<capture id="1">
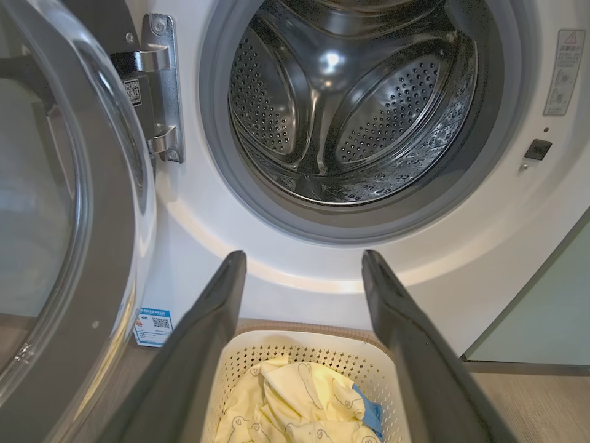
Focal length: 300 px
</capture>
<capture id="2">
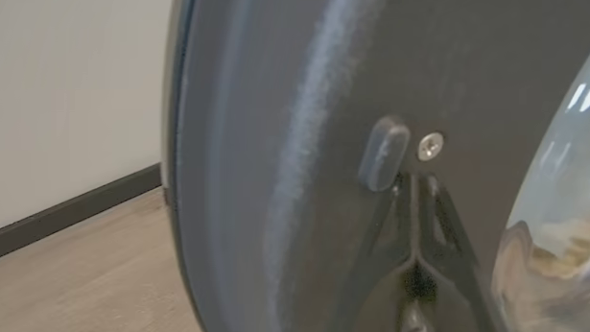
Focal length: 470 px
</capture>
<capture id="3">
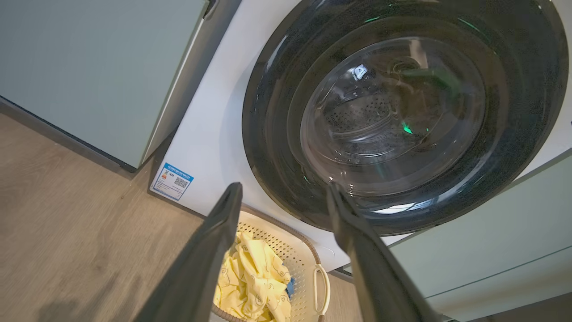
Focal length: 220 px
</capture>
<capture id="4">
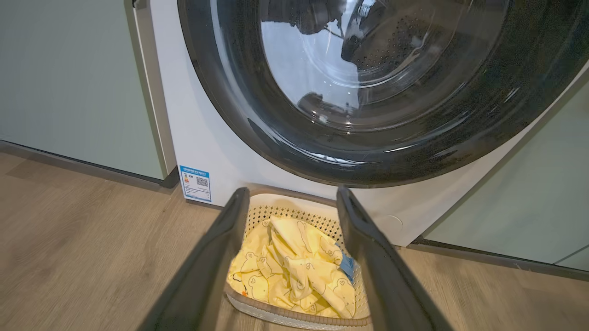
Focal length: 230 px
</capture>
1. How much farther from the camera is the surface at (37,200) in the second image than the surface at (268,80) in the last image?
50.7 centimeters
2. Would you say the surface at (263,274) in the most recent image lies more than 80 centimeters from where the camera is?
no
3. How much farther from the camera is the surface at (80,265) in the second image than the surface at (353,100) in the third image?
43.4 centimeters
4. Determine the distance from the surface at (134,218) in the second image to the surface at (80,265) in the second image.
10.3 centimeters
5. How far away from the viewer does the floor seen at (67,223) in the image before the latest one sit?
42.6 centimeters
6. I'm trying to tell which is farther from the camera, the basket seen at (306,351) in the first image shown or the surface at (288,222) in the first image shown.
the basket seen at (306,351) in the first image shown
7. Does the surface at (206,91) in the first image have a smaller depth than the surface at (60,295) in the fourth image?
yes
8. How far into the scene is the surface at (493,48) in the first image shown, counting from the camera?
25.9 centimeters
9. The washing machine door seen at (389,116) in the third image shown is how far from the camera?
38.2 centimeters
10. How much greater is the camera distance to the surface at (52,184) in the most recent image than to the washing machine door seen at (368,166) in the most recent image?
20.4 centimeters
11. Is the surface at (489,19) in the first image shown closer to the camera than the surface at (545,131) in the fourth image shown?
yes
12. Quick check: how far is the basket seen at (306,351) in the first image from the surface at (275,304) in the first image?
11.2 centimeters
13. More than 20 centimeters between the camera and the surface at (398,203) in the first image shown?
yes
